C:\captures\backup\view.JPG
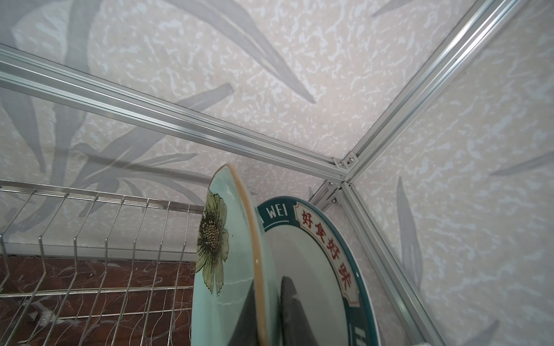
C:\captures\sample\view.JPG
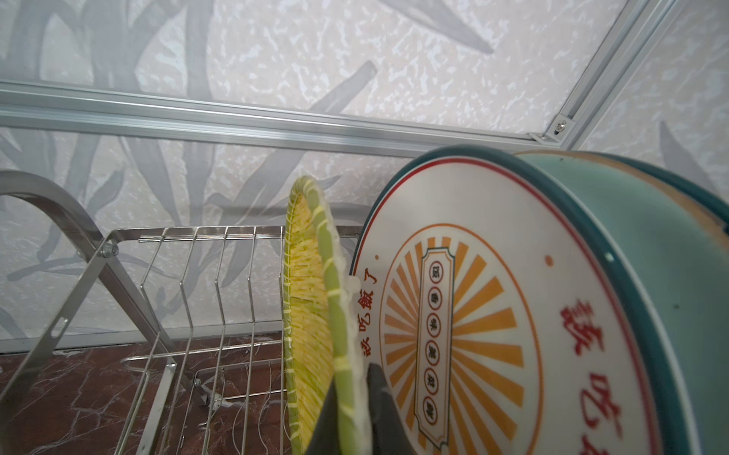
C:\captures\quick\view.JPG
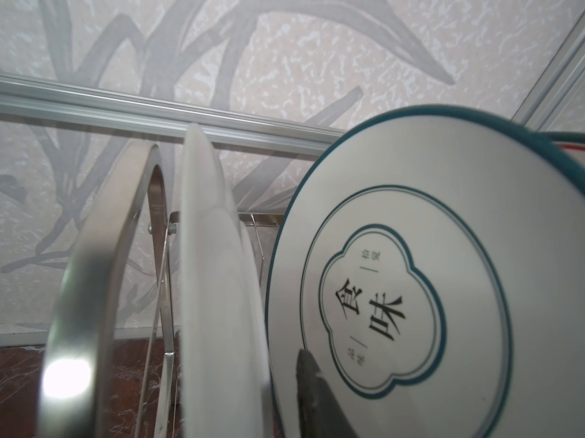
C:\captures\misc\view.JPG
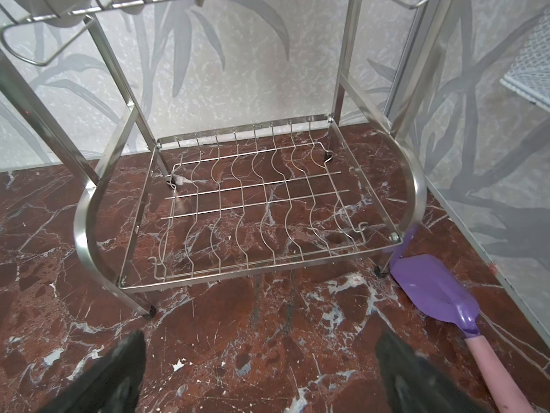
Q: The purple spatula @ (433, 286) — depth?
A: Roughly 29.3 centimeters.
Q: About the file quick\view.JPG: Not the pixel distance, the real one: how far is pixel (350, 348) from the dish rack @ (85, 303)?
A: Roughly 13.9 centimeters.
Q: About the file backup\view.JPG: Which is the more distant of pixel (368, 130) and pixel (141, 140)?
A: Pixel (368, 130).
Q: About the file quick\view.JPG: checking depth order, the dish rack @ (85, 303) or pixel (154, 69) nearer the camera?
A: The dish rack @ (85, 303).
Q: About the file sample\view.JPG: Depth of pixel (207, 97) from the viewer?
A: Roughly 26.9 centimeters.
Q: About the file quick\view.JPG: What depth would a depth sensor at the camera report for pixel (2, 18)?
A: Roughly 20.0 centimeters.
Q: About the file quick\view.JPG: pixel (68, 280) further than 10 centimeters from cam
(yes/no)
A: No.
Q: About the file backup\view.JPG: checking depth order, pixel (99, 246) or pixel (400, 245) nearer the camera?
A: Pixel (400, 245).
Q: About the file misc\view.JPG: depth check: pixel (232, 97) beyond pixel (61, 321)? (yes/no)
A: Yes.
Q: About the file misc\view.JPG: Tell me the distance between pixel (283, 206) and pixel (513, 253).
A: Roughly 32.9 centimeters.
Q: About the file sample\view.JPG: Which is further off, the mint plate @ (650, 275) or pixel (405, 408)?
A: Pixel (405, 408).
